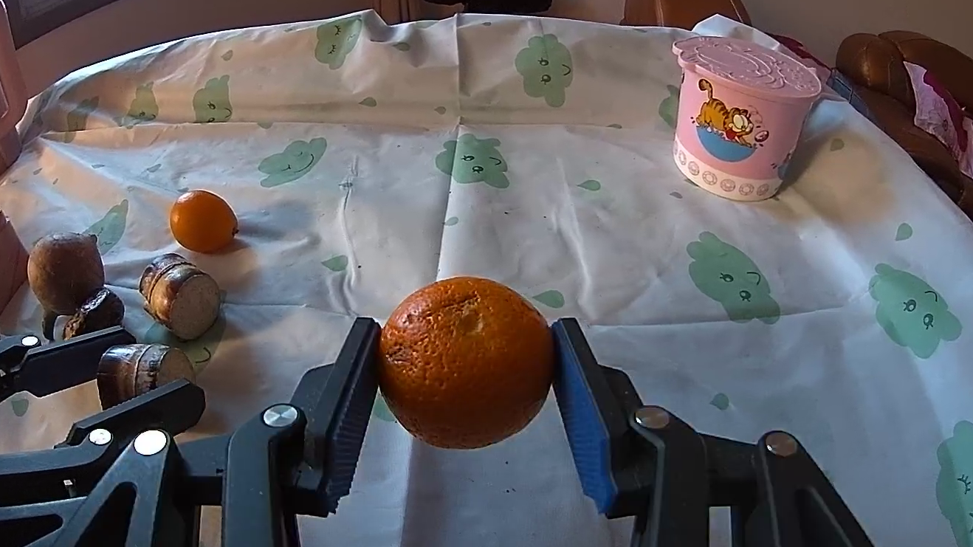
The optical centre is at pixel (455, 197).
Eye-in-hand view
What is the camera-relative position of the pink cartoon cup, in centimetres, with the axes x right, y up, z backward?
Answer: [16.0, 6.2, -21.5]
